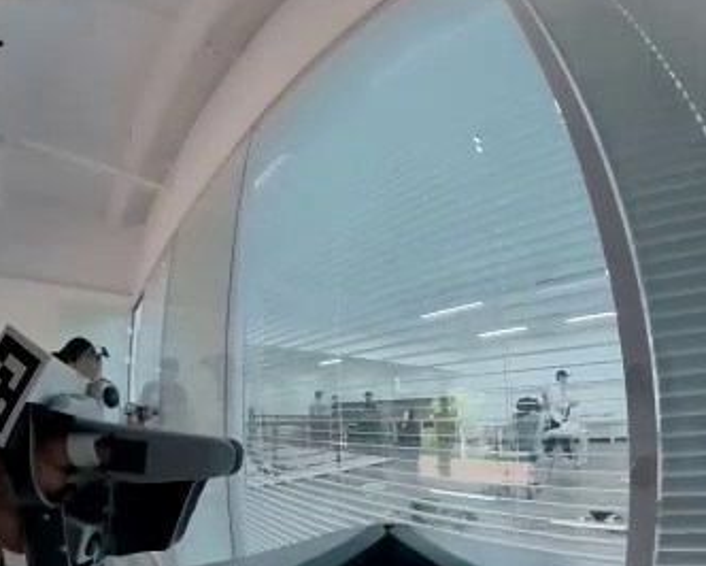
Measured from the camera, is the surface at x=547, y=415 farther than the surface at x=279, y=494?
no
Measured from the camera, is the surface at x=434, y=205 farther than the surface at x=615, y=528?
yes
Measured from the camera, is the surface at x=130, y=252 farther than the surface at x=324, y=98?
yes
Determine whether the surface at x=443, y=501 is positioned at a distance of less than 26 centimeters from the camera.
no
